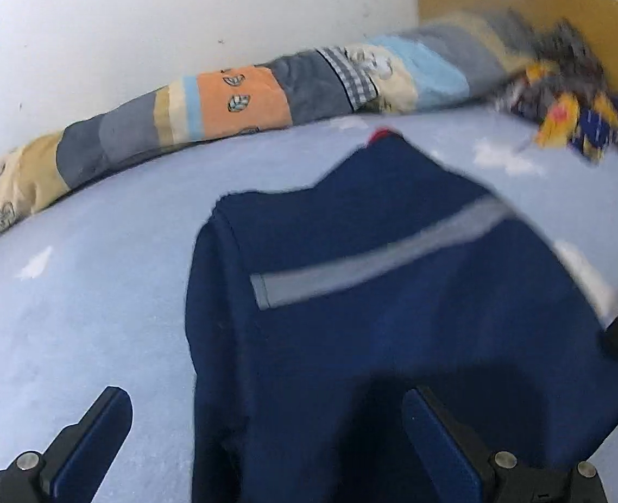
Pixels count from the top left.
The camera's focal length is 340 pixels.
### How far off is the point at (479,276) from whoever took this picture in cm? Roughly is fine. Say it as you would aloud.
nineteen centimetres

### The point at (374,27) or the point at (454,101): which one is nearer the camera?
the point at (454,101)

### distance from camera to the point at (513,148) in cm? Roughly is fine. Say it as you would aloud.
forty-six centimetres

